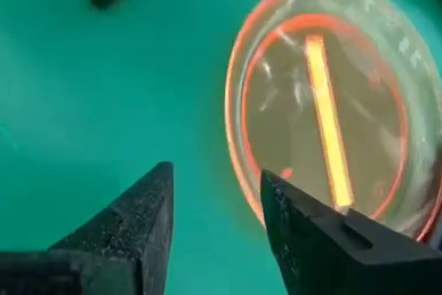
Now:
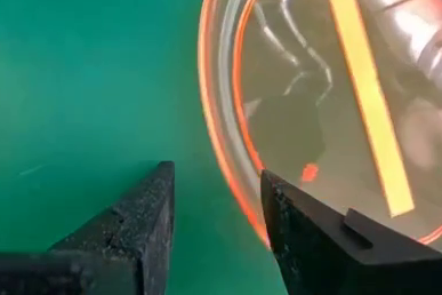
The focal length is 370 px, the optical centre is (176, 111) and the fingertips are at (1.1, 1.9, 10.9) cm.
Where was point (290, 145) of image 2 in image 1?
[273, 152]
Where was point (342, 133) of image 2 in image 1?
[305, 145]
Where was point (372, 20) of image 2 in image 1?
[335, 70]
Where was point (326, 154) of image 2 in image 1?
[295, 160]
